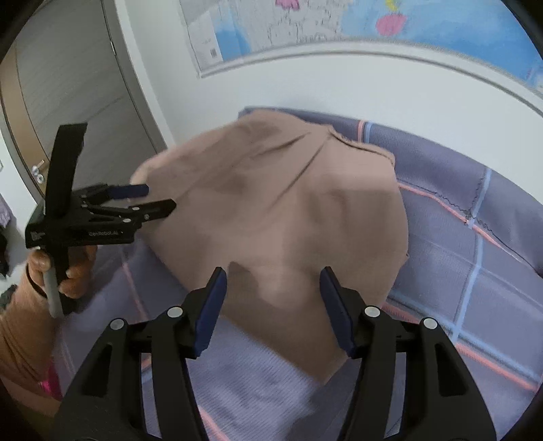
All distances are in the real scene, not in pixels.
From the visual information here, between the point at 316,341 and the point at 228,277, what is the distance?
2.71 inches

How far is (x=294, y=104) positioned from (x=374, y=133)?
14.3 cm

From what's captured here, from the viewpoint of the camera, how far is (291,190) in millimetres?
161

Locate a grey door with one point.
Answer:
[68, 84]

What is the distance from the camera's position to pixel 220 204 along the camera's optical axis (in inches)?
6.68

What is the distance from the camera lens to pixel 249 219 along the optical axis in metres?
0.153

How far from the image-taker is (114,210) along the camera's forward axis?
147 mm

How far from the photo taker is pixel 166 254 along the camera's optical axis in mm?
174

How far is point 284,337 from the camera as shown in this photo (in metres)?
0.106

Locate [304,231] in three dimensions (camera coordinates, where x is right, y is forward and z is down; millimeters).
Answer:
(21, 136, 5)

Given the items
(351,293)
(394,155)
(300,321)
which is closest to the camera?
(351,293)

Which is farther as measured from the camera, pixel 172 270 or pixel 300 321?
pixel 172 270

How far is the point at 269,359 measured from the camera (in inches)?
4.71

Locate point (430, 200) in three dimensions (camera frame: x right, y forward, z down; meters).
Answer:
(0.172, 0.182, -0.025)

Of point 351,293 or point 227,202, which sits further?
point 227,202

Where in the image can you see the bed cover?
(475, 189)

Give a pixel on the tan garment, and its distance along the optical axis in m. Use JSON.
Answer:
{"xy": [278, 210], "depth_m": 0.152}

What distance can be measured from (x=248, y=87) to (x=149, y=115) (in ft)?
3.192

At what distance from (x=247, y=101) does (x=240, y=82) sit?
4.4 cm

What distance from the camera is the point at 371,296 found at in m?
0.100
